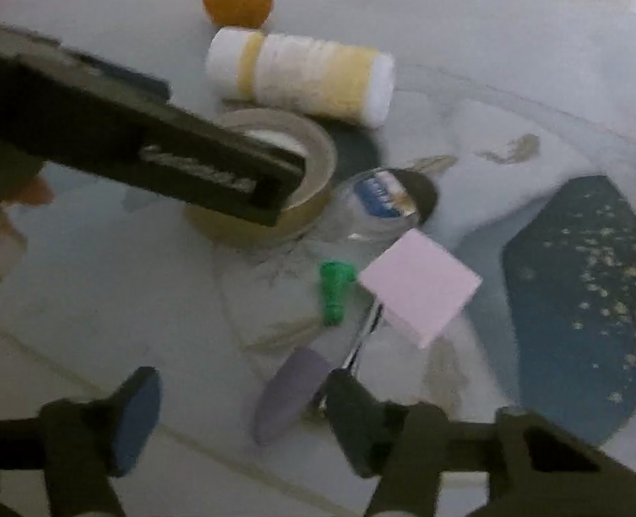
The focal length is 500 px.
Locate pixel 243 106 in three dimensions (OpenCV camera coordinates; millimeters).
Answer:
(-45, -94, 304)

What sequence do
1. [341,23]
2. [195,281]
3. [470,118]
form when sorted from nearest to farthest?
[195,281]
[470,118]
[341,23]

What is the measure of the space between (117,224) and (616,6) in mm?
571

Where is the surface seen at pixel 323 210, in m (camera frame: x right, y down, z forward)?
(0.003, -0.023, 0.249)

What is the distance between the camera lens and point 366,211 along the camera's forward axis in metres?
0.235

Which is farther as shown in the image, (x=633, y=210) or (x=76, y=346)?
(x=633, y=210)

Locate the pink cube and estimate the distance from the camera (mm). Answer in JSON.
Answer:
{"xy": [422, 290], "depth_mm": 216}

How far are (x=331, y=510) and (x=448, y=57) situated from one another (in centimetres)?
31.5

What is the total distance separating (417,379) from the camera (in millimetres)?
202

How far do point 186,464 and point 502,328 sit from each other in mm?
145

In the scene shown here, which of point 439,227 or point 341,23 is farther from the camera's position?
point 341,23

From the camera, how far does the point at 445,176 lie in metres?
0.273

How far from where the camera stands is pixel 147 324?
0.211m

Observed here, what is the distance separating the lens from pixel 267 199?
5.88 inches

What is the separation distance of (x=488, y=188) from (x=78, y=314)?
22.0cm

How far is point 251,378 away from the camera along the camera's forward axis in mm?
199

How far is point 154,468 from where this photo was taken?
17.4 cm

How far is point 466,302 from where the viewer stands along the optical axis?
0.719ft
